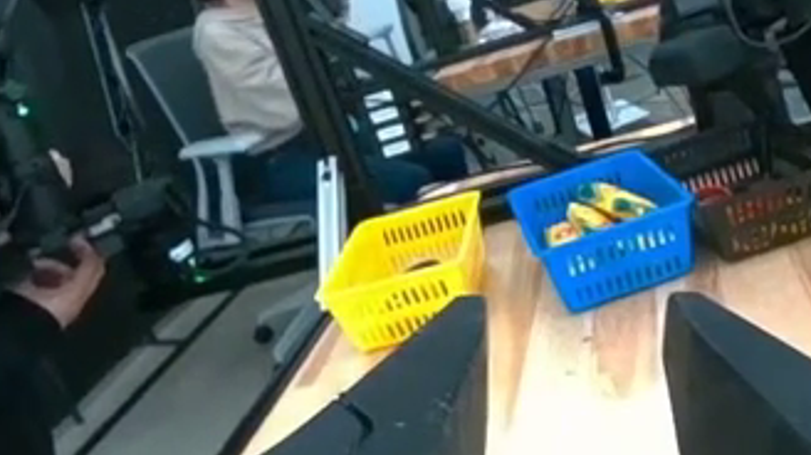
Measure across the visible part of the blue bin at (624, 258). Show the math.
True size ≈ 10.9 cm
Edges: (536, 254), (693, 200)
Apparent size = √((693 − 536)² + (254 − 200)²) = 166 px
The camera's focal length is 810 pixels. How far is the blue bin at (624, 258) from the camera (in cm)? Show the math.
Depth = focal length × true size ÷ apparent size = 810 × 10.9 ÷ 166 = 53.2 cm
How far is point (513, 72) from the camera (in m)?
1.736
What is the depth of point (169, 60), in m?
2.497
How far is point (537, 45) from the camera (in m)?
1.727
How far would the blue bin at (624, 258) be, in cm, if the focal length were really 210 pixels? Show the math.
Depth = focal length × true size ÷ apparent size = 210 × 10.9 ÷ 166 = 13.8 cm
